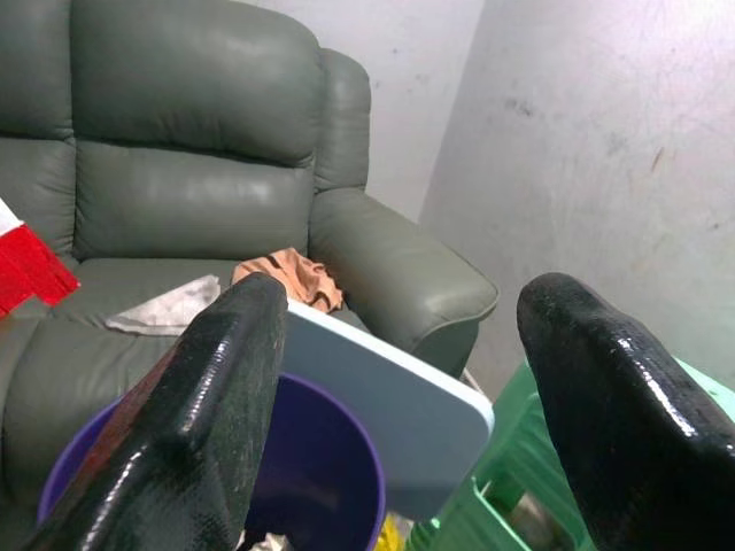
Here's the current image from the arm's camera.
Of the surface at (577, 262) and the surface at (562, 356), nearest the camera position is the surface at (562, 356).
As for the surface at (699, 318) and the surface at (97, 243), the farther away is the surface at (97, 243).
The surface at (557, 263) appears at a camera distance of 113 centimetres.
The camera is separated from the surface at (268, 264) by 102 centimetres.
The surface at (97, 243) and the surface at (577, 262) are 108 centimetres apart.
